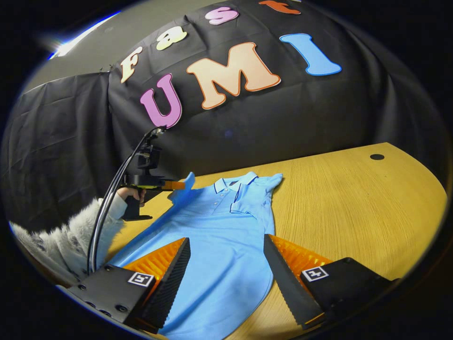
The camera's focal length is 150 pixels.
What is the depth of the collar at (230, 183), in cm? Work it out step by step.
True size: about 15.0 cm
Opposite edges: (214, 188), (254, 178)
Size in pixels = sqrt((254 - 214)^2 + (188 - 178)^2) = 41 px
Distance = focal length * true size / size in pixels = 150 * 15.0 / 41 = 54.9 cm
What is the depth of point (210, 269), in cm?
20.8
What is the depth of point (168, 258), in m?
0.094
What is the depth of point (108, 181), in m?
0.724
